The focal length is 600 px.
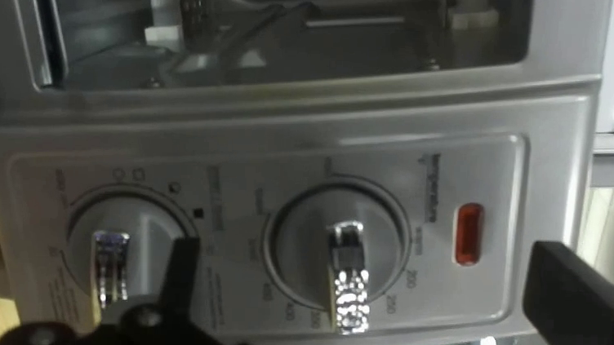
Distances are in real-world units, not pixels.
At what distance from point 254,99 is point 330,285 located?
52mm

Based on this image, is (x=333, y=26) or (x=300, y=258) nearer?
(x=300, y=258)

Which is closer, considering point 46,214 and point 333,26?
point 46,214

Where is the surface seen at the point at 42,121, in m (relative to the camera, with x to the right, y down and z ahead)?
(-0.075, -0.015, 0.165)

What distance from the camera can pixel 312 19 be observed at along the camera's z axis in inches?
10.79

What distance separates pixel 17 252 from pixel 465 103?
0.454ft

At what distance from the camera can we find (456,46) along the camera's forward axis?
198 mm

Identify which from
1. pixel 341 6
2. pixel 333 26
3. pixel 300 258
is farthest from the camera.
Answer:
pixel 341 6

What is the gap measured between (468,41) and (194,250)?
4.61 inches

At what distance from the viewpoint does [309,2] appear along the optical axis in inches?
13.12

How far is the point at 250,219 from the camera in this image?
0.167m

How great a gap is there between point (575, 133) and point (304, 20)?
13.9 cm

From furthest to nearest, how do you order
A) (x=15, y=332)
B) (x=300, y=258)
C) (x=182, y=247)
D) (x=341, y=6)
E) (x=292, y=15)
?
(x=341, y=6) → (x=292, y=15) → (x=300, y=258) → (x=182, y=247) → (x=15, y=332)

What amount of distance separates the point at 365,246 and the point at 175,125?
0.060 meters

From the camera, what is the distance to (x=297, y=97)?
157 mm

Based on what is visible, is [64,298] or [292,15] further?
[292,15]

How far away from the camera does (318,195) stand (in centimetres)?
16.3

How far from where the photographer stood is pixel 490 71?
16.2cm

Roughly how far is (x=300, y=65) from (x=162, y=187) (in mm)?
54

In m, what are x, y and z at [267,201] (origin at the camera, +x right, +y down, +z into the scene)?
(-0.011, 0.008, 0.165)

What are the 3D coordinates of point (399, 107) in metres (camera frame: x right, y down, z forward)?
(0.024, -0.017, 0.157)

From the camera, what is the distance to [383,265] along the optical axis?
0.544 ft

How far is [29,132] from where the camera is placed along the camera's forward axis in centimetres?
16.4
